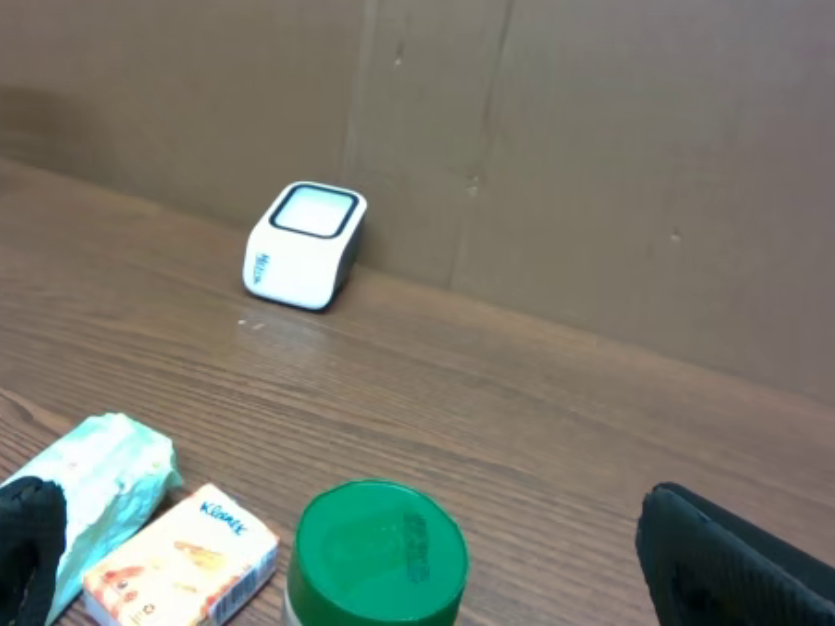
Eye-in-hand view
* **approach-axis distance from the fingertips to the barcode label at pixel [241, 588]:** 12.0 centimeters
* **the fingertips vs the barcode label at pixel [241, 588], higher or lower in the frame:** higher
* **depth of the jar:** 21.4 centimeters
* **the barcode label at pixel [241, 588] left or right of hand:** left
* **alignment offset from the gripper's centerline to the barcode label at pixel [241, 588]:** left: 5.2 centimeters, then down: 16.6 centimeters
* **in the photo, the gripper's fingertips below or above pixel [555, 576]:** above
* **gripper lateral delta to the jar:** right: 0.8 centimeters
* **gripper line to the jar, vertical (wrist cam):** down: 10.6 centimeters
